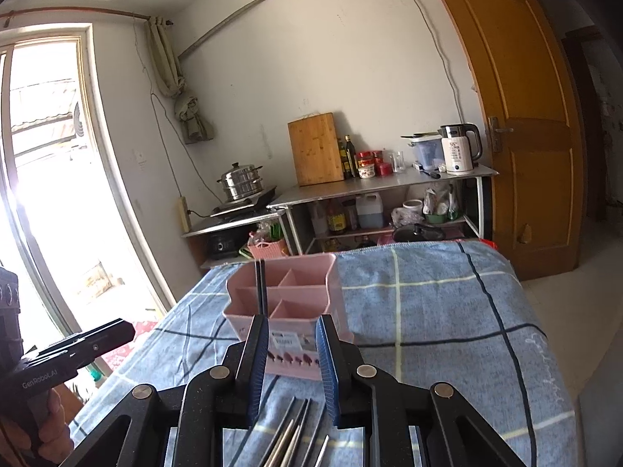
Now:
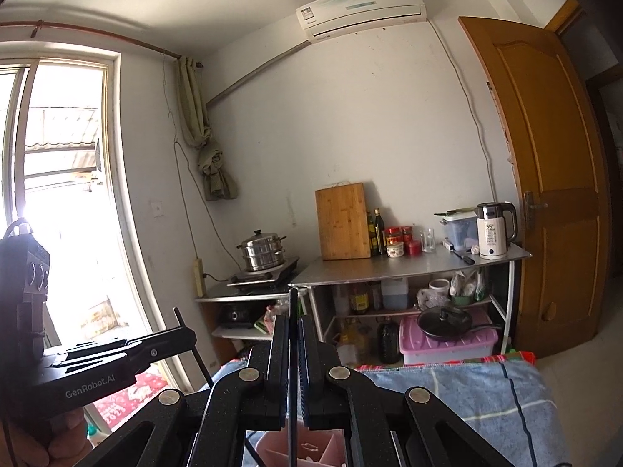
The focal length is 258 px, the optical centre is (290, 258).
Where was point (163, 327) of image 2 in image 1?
[154, 265]
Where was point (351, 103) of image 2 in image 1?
[318, 43]
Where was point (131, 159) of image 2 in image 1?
[111, 115]
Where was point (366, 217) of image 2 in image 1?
[337, 143]
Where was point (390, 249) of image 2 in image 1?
[362, 170]
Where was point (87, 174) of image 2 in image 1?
[67, 144]
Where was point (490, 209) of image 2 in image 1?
[452, 128]
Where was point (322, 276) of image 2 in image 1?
[298, 197]
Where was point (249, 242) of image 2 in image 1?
[228, 174]
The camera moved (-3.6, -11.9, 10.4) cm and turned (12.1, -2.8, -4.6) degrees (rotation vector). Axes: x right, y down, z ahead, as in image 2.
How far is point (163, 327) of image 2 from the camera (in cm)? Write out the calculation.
In image 1: (154, 265)
Lens distortion: too large to triangulate
Estimated depth ≈ 129.8 cm
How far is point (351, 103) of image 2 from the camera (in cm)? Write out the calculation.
In image 1: (318, 43)
Lens distortion: too large to triangulate
Estimated depth ≈ 132.8 cm
